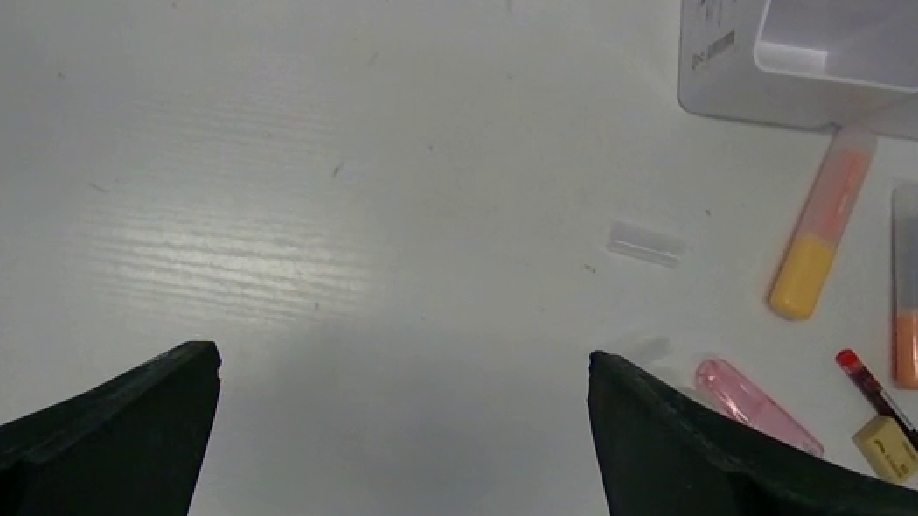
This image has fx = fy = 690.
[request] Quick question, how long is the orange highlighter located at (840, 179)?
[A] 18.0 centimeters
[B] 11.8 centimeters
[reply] [B]
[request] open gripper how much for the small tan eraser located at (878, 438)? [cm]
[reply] 2.4 centimeters
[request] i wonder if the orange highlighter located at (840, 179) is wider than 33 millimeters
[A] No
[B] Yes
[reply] [A]
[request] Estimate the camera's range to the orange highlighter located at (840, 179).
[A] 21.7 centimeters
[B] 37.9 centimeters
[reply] [B]
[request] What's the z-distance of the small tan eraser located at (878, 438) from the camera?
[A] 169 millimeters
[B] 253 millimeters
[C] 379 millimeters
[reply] [C]
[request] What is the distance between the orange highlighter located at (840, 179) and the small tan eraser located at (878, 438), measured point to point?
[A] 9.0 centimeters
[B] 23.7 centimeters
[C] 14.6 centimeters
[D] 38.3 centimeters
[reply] [C]
